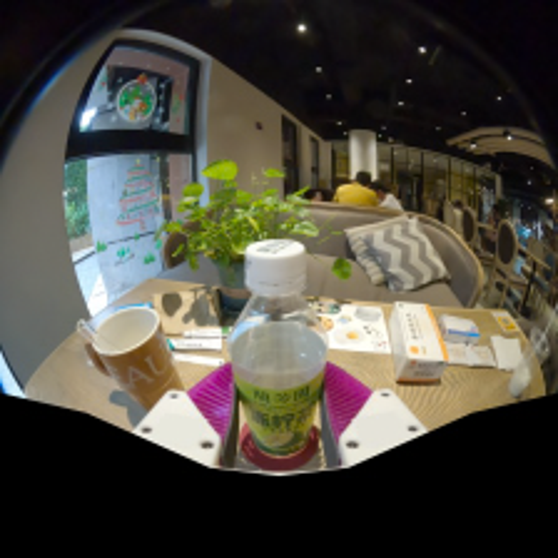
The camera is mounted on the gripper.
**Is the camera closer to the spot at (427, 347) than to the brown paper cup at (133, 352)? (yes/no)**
No.

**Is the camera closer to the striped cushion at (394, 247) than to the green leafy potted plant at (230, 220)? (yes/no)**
No.

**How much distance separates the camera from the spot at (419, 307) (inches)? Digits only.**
13.4

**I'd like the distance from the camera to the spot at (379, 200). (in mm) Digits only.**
2301

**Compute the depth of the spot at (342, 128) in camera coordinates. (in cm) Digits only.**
430.7

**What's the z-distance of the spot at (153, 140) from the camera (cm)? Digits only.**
104.2

